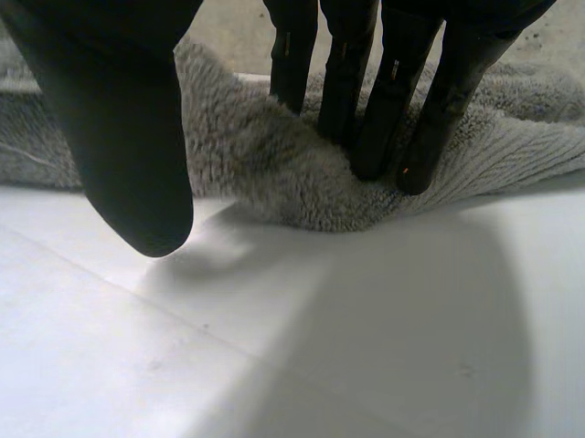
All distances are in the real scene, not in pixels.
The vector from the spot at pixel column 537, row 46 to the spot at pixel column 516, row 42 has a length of 25 millimeters.
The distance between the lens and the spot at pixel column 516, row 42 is 463 millimeters.
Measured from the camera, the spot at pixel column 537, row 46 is 453 millimeters away.
